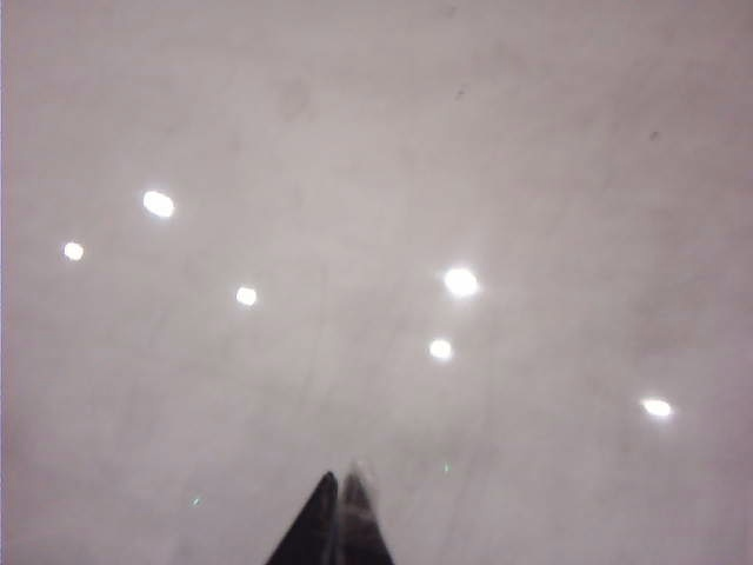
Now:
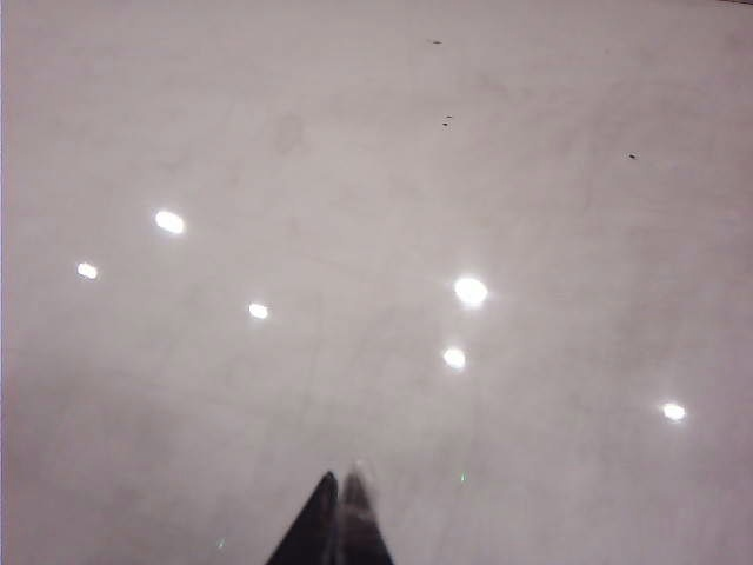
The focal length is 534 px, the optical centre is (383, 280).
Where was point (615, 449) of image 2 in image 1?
[625, 443]
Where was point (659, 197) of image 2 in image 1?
[680, 181]
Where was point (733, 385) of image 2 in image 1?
[749, 380]
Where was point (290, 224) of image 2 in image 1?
[291, 198]
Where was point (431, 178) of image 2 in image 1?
[441, 154]
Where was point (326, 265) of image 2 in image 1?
[328, 243]
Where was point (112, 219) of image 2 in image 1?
[104, 188]
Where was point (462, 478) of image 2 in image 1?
[466, 469]
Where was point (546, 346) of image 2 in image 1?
[556, 335]
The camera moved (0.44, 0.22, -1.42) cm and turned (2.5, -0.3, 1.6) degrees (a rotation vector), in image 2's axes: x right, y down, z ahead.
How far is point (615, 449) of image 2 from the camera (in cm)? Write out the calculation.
In image 1: (625, 443)
Lens distortion: small
With the camera's turn undone = (625, 443) rotated by (-2.5, 0.3, -1.6) degrees = (637, 462)
Shift in x = 637 - 615 = 22 px
Pixels from centre = 637 - 383 = 254 px
Depth = (focal length * move right - pixels from centre * move ahead) / shift = (534 * 0.44 - 254 * (-1.42)) / 22 = (234.96 - (-360.68)) / 22 = 595.64 / 22 = 27.1 cm
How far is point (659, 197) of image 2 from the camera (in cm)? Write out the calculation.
In image 1: (680, 181)
Lens distortion: small
With the camera's turn undone = (680, 181) rotated by (-2.5, 0.3, -1.6) degrees = (679, 196)
Shift in x = 679 - 659 = 20 px
Pixels from centre = 679 - 383 = 296 px
Depth = (focal length * move right - pixels from centre * move ahead) / shift = (534 * 0.44 - 296 * (-1.42)) / 20 = (234.96 - (-420.32)) / 20 = 655.28 / 20 = 32.8 cm
